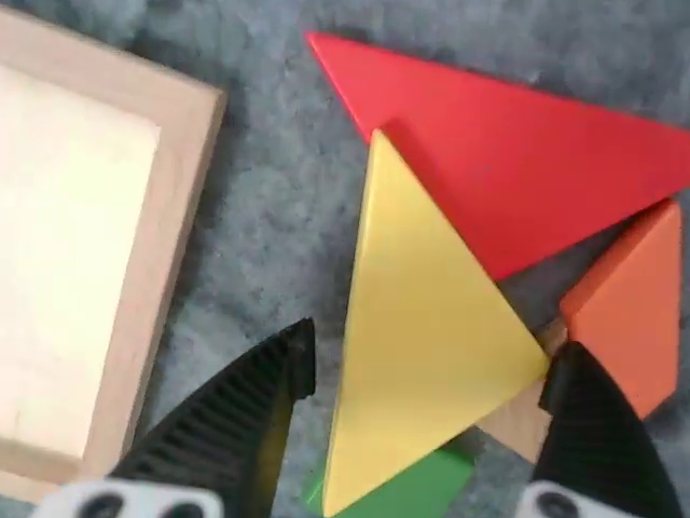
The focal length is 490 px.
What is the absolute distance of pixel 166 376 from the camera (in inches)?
5.23

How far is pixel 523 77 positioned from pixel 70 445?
152mm

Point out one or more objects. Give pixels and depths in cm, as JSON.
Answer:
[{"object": "yellow triangle", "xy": [415, 313], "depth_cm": 11.2}]

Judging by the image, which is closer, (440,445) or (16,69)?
(16,69)

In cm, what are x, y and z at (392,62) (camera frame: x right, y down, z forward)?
(1.1, -4.0, 10.3)

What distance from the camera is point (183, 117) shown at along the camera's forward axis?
0.336 ft

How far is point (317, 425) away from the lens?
13.8cm

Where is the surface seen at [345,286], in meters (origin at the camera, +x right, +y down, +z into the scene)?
(0.001, 0.008, 0.122)

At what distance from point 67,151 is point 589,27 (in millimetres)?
116

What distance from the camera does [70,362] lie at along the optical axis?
0.424 ft

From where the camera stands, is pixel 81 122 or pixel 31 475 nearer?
pixel 81 122

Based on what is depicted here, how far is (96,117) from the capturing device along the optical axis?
10.7 centimetres

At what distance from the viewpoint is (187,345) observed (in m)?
0.130

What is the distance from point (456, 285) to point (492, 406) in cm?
3.3

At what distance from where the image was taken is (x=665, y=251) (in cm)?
11.2

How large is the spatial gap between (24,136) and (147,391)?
0.070 m

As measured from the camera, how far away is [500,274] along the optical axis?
11.7 centimetres
